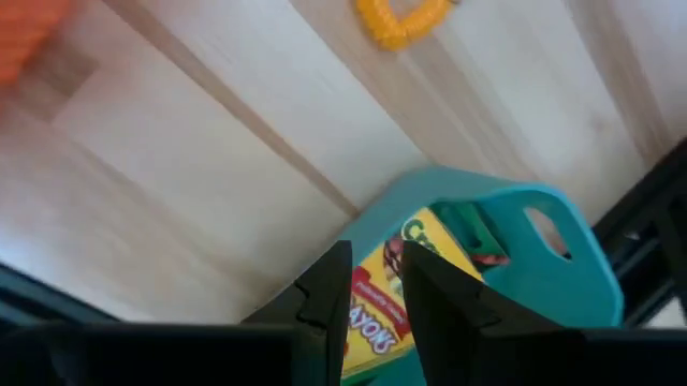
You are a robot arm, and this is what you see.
Keeping the crayon box at pixel (x=376, y=315) where it is, which way must the teal holder at pixel (x=537, y=280) be moved to reach it, right or left?
left
In the direction the gripper is pointing, would moving 2.4 inches take the fingertips beyond the crayon box at pixel (x=376, y=315)?
Yes
